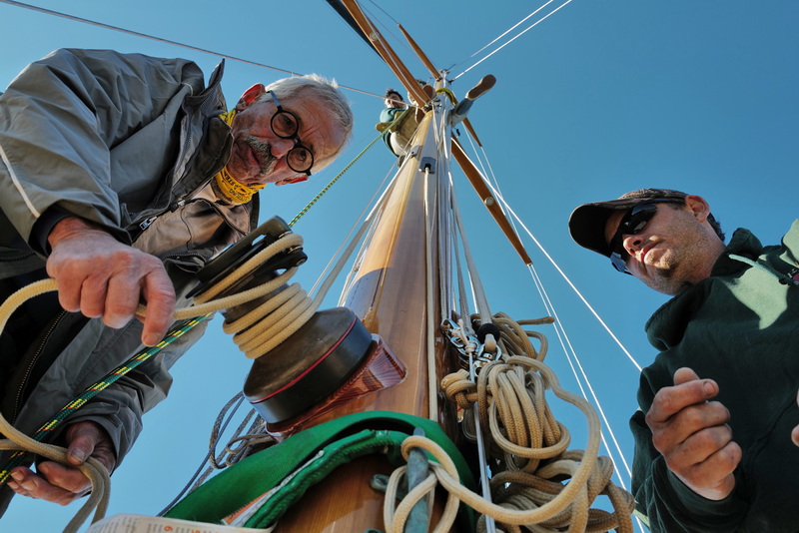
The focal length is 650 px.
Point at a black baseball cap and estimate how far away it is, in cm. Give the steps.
Position in the image: (602, 211)
Opposite edges: (571, 235), (679, 191)
Size in pixels = sqrt((679 - 571)^2 + (235 - 191)^2) = 117 px
Real size: about 21.4 cm
Distance from the camera = focal length * real size / size in pixels = 650 * 21.4 / 117 = 118.9 cm
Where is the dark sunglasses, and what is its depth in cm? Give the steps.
Position in the image: (632, 228)
Opposite edges: (610, 263), (658, 200)
Size in pixels = sqrt((658 - 610)^2 + (263 - 200)^2) = 79 px
Real size: about 13.6 cm
Distance from the camera = focal length * real size / size in pixels = 650 * 13.6 / 79 = 111.9 cm
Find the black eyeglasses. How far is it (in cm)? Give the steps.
Position in the image: (290, 131)
Opposite edges: (270, 91), (308, 175)
Size in pixels = sqrt((308 - 270)^2 + (175 - 91)^2) = 92 px
Real size: about 14.1 cm
Distance from the camera = focal length * real size / size in pixels = 650 * 14.1 / 92 = 99.6 cm
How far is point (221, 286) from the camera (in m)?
0.560
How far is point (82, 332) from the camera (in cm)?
77.1
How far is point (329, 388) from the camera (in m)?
0.592
